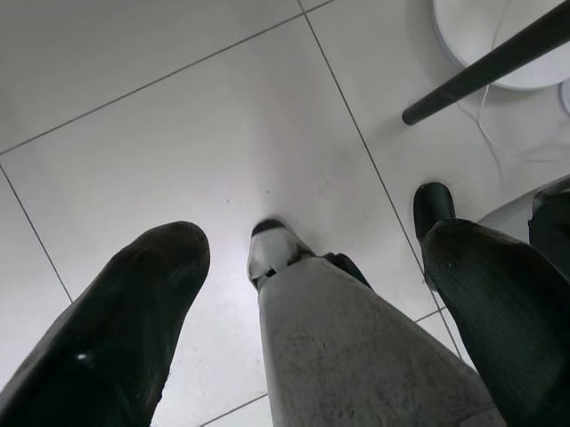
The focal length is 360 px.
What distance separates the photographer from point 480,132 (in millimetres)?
634

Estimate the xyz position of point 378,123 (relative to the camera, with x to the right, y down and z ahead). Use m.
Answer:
(0.150, -0.154, 0.621)

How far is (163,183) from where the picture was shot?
0.594m

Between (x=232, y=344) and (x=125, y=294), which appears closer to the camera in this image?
(x=125, y=294)

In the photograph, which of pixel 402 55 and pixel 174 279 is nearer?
pixel 174 279

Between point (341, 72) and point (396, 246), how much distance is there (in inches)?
12.35

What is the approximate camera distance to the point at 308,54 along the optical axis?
0.604 metres

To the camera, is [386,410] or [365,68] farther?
[365,68]

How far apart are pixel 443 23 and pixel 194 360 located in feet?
2.271

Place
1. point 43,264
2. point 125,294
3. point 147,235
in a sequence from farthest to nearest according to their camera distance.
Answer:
point 43,264 → point 147,235 → point 125,294

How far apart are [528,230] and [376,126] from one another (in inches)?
13.20

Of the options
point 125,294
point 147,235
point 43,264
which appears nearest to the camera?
point 125,294

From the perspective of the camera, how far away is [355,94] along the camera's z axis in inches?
24.23

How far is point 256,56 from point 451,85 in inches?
12.52

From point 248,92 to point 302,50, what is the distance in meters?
0.115

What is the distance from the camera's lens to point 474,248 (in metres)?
0.080

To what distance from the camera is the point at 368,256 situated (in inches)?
24.68

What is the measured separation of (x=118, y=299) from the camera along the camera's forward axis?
0.210 ft

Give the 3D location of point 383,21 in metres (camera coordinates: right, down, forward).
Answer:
(0.158, -0.326, 0.614)

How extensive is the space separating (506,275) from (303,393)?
7.6 cm

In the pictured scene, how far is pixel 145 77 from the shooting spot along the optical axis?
591mm

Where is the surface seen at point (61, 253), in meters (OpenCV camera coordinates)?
(-0.375, 0.068, 0.588)

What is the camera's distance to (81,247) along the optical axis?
0.590 metres
